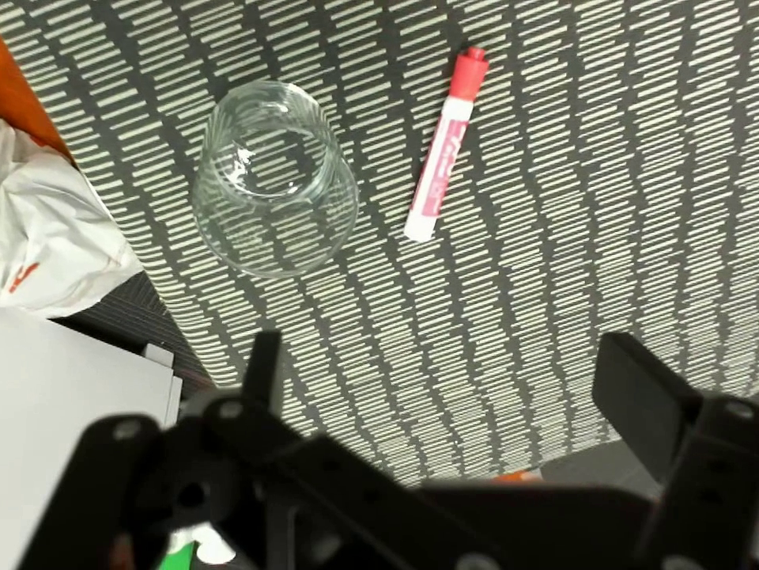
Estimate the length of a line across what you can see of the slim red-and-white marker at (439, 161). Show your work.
Real size ≈ 12.0 cm
Opposite edges: (414, 240), (476, 48)
Size in pixels = √((476 − 414)² + (240 − 48)²) = 202 px
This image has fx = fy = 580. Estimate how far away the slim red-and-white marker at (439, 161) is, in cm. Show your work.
Distance = focal length × real size / size in pixels = 580 × 12.0 / 202 = 34.5 cm
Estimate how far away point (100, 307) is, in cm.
104.6
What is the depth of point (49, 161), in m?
0.83
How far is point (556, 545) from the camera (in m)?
0.08
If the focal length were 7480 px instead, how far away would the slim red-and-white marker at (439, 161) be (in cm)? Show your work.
Distance = focal length × real size / size in pixels = 7480 × 12.0 / 202 = 444.4 cm
